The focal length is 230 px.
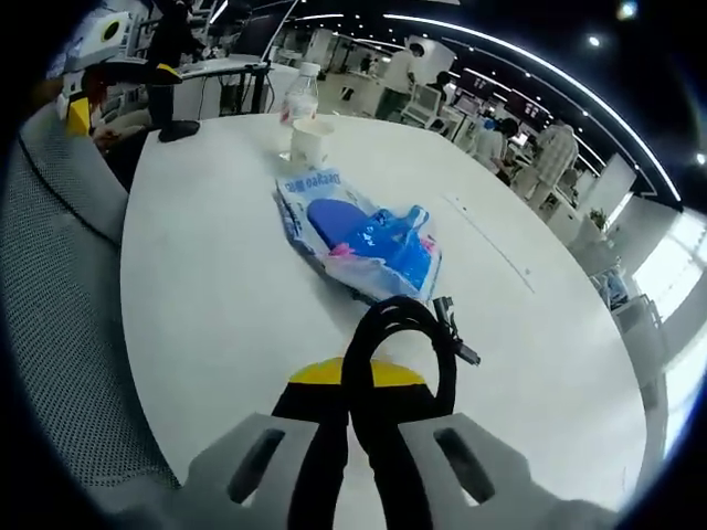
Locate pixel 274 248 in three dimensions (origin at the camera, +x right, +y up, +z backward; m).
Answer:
(-0.090, 0.014, -0.242)

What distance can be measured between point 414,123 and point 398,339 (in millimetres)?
3268

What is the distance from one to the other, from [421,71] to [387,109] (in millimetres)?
880

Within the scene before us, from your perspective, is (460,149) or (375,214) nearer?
(375,214)

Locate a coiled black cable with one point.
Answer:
[400,331]

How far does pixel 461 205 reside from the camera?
474mm

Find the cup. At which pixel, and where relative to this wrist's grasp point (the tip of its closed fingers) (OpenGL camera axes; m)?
(313,139), offset (-0.073, 0.226, -0.163)

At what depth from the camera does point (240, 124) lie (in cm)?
44.1

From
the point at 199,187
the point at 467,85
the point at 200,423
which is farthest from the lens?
the point at 467,85

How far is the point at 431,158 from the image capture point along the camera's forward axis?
2.096ft

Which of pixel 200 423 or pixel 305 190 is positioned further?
pixel 305 190

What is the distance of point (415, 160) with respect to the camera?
0.57m

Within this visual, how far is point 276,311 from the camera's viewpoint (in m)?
0.20

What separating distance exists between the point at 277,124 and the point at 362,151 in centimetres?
23.2

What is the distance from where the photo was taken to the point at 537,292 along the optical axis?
366 mm

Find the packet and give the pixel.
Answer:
(359, 234)

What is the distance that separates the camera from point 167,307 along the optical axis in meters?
0.16

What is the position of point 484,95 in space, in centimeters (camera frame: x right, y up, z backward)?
(185.6, 243.3, -238.7)

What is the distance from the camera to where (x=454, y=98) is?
9.014ft

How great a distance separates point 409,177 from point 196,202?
41.3 centimetres
